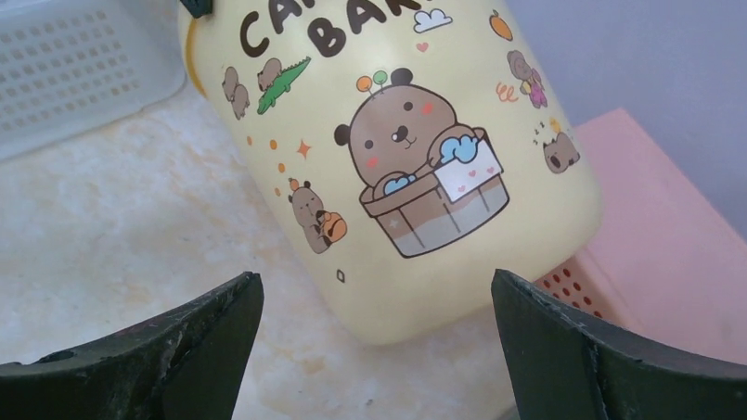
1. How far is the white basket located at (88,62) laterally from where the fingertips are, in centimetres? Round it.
Left: 27 centimetres.
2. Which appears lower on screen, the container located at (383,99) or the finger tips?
The finger tips.
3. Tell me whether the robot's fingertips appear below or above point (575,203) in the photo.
Below.
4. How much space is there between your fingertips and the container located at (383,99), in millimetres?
99 millimetres.
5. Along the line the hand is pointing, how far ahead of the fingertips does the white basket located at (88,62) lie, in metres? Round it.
0.27 metres.
